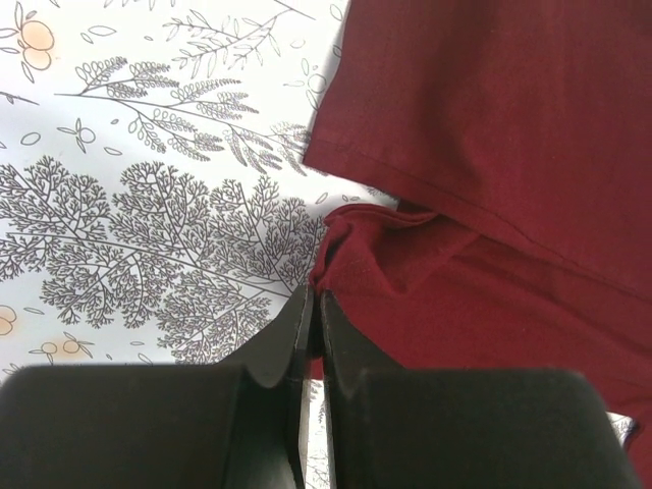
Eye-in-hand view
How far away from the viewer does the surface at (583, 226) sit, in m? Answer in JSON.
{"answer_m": 0.226}
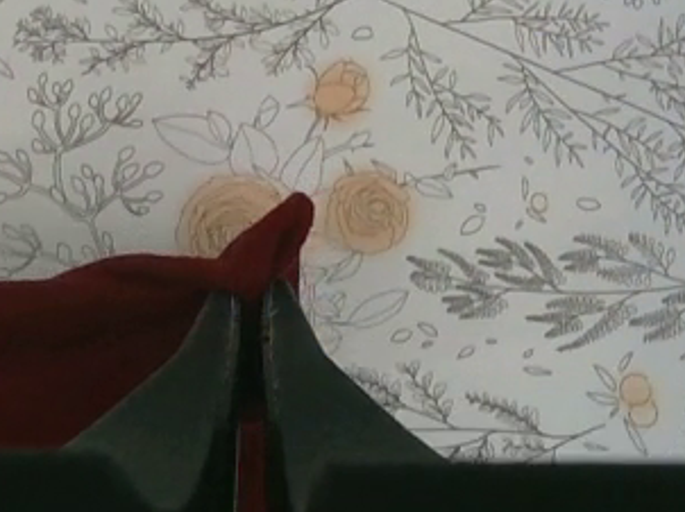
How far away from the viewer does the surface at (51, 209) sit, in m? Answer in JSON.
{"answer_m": 0.266}
